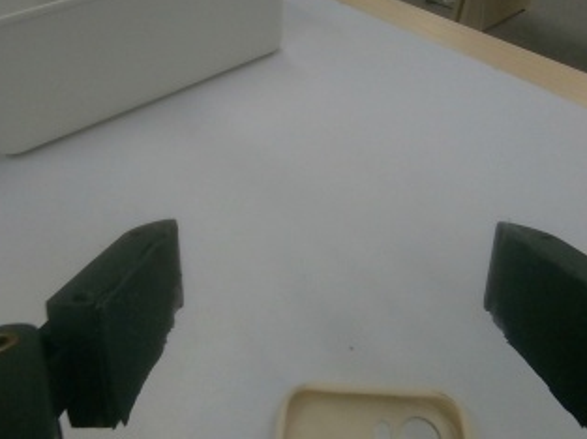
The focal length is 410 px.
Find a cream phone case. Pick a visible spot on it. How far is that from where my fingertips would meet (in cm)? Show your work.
Where the fingertips would meet: pixel (329, 237), depth ≈ 11.2 cm
Cream phone case: pixel (370, 415), depth ≈ 17.8 cm
Ahead = object depth - fingertip depth = 17.8 - 11.2 = 6.6 cm
Right of the fingertips ≈ 2.3 cm
Down from the fingertips ≈ 8.2 cm
Straight-line distance = sqrt(ahead^2 + right^2 + down^2) = sqrt(6.6^2 + 2.3^2 + 8.2^2) = 10.8 cm
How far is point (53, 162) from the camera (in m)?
0.291
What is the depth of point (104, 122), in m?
0.319
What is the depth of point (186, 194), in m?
0.269
